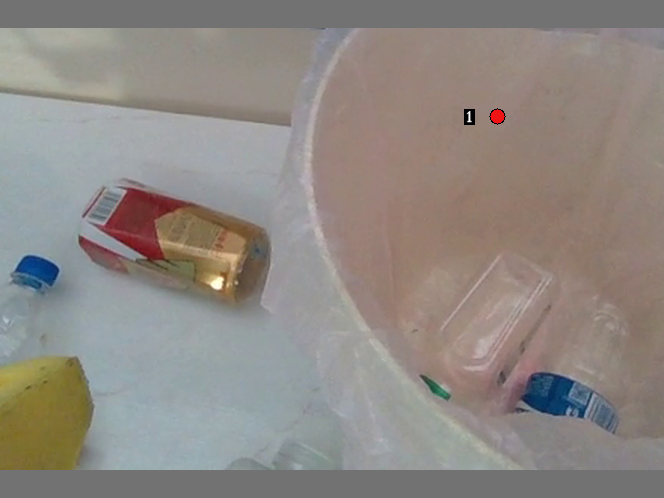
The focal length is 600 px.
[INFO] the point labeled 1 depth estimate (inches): 14.7
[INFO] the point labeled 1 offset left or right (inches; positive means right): 2.9
